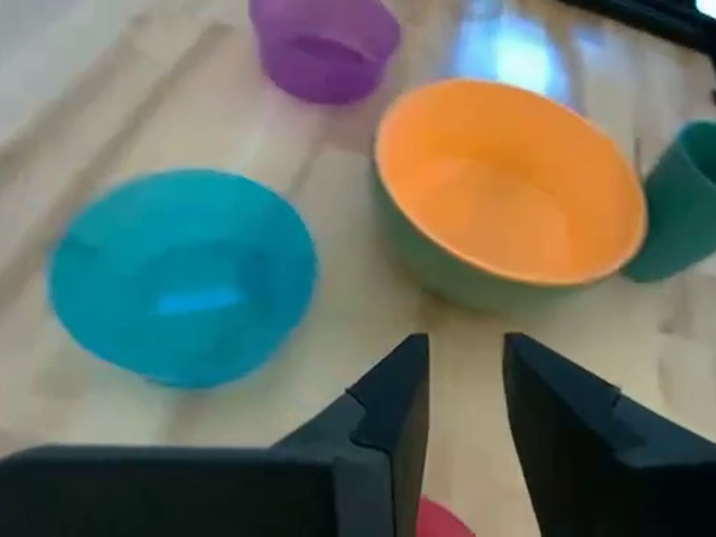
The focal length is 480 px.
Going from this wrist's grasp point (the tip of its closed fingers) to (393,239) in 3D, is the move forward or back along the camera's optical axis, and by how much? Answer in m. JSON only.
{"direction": "forward", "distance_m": 0.177}

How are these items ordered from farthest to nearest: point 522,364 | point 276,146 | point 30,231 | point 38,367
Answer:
point 276,146, point 30,231, point 38,367, point 522,364

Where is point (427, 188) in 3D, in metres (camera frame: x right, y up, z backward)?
(0.050, 0.056, -0.340)

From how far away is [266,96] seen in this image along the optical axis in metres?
0.410

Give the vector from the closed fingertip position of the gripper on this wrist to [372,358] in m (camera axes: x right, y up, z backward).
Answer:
(-0.013, -0.034, -0.182)

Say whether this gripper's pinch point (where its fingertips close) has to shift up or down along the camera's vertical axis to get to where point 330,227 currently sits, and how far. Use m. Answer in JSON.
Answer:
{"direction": "up", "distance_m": 0.049}

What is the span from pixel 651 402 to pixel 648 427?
12.04 inches

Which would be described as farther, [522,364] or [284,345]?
[284,345]

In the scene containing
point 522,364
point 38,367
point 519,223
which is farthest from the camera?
point 519,223

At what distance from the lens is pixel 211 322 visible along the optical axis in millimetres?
281

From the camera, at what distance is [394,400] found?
72 millimetres

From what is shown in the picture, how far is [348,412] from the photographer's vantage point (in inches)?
2.70

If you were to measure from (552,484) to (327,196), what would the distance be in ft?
1.027

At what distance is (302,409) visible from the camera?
264mm

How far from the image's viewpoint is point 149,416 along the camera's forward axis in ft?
0.816

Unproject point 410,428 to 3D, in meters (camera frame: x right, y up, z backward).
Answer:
(0.008, -0.024, -0.071)

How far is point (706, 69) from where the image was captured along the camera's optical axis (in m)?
0.653

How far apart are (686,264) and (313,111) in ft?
1.028

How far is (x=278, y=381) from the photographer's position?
0.890 ft

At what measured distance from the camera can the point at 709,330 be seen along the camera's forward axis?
0.359 m

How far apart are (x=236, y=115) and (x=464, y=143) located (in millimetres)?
178

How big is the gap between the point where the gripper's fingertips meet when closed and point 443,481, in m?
0.177

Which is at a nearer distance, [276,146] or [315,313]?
[315,313]

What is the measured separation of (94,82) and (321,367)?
27.6 centimetres

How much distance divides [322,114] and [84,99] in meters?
0.172

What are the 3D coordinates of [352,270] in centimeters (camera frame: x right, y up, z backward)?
(-0.3, -0.2, -32.4)

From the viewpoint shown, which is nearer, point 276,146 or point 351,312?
point 351,312
